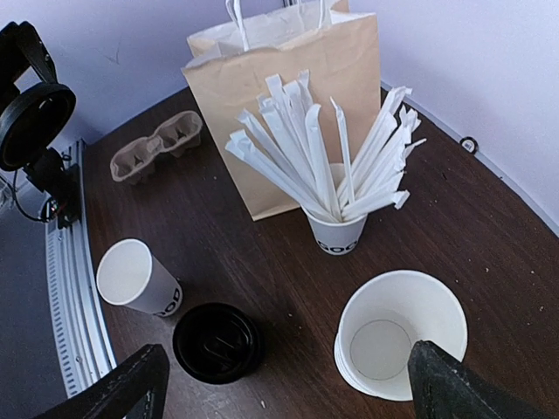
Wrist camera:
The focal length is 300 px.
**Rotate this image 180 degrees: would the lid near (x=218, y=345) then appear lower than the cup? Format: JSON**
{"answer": "no"}

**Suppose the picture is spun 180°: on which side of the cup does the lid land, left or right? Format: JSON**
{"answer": "left"}

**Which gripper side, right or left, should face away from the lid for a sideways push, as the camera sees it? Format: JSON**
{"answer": "right"}

